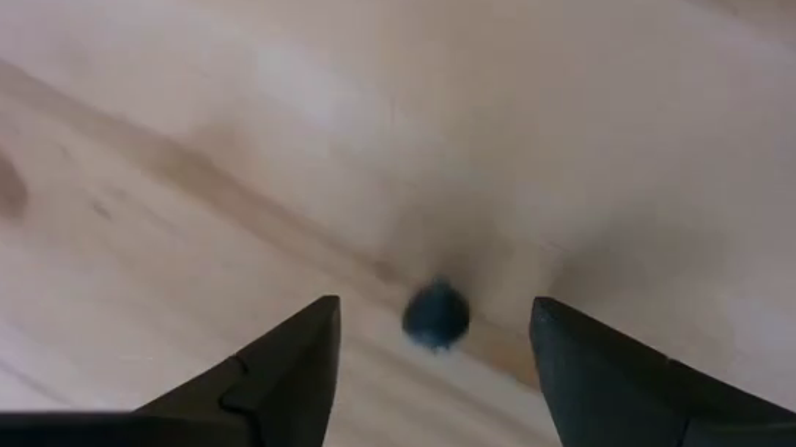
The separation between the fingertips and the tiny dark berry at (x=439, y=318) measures 0.3 cm.
